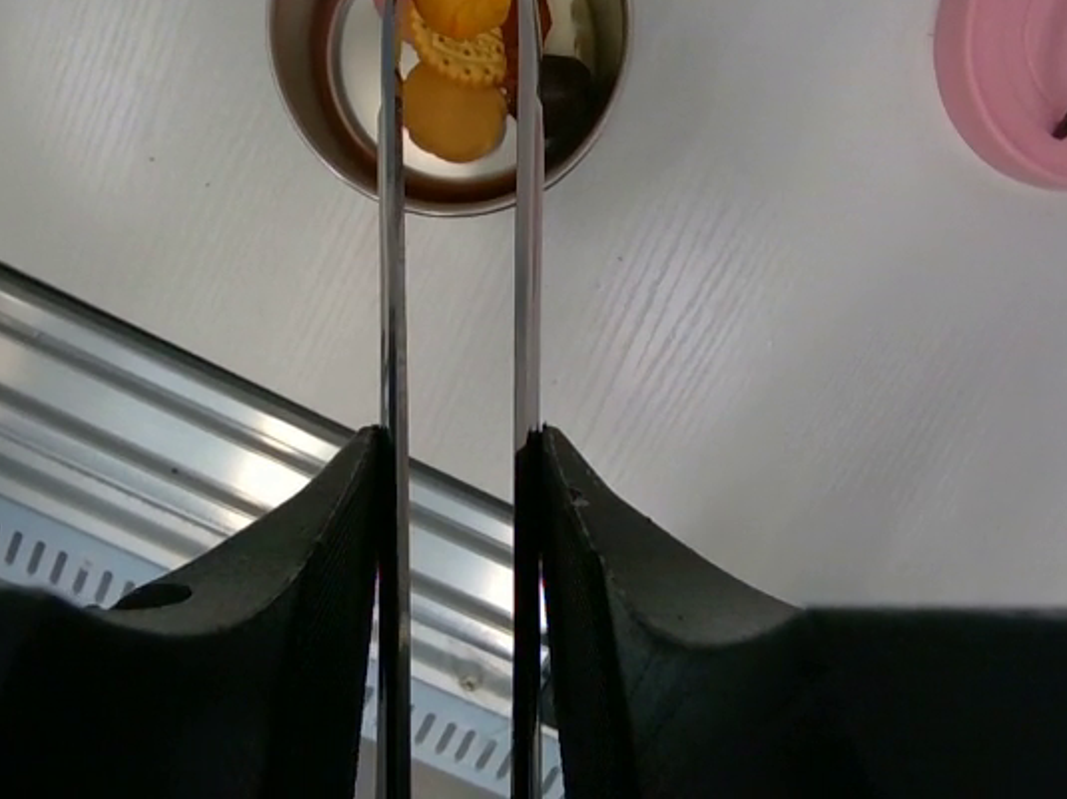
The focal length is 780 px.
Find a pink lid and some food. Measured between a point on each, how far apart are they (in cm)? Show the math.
Pink lid: pixel (1026, 44), depth ≈ 29.0 cm
Food: pixel (453, 120), depth ≈ 29.5 cm
Difference across the image ≈ 21.7 cm
Depth difference = 29.5 − 29.0 = 0.5 cm
Straight-line distance = √(difference across the image² + depth difference²) = √(21.7² + 0.5²) = 21.7 cm
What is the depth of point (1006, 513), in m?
0.341
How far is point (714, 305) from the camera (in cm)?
32.7
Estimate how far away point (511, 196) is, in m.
0.299
